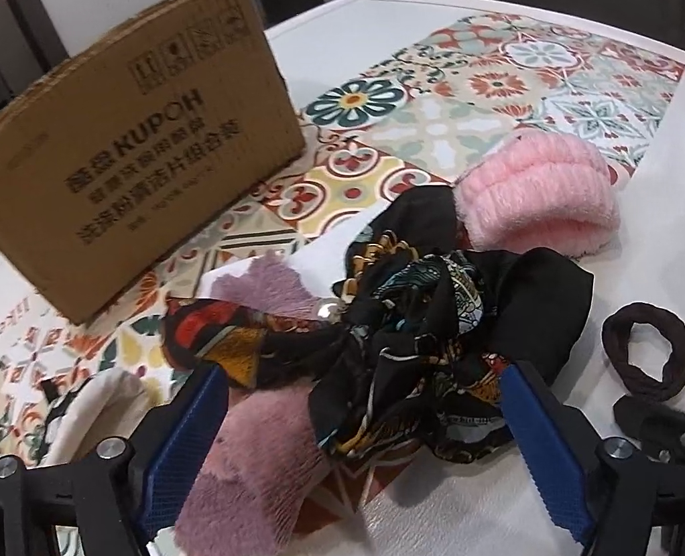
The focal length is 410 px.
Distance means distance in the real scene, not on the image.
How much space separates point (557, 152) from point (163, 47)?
23.4 centimetres

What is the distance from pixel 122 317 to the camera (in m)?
0.27

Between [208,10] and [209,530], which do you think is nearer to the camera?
[209,530]

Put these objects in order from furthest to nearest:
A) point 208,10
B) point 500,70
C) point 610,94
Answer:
point 500,70
point 610,94
point 208,10

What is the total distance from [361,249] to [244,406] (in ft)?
0.33

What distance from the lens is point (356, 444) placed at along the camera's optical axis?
115mm

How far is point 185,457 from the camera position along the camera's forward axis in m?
0.09

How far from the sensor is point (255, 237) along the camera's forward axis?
0.28 meters

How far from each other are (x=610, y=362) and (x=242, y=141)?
0.882 feet

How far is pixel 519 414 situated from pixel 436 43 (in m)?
0.44

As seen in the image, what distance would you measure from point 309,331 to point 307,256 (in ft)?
0.32

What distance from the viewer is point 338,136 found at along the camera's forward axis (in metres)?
0.33

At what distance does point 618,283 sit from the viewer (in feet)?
0.61

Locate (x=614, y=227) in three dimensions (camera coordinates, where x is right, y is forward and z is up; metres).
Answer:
(0.143, 0.182, 0.025)

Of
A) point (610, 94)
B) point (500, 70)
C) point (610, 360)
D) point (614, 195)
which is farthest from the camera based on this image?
point (500, 70)

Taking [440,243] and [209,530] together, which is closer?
[209,530]

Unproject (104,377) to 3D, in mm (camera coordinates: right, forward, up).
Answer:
(-126, 189, -54)

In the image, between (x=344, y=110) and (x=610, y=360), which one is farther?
(x=344, y=110)

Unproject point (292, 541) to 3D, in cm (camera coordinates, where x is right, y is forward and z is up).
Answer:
(-2.3, 15.5, -11.7)

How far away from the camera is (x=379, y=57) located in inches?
16.52

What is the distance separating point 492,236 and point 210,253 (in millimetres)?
190

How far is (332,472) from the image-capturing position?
0.563 ft

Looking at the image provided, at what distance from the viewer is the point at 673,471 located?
2.40 inches
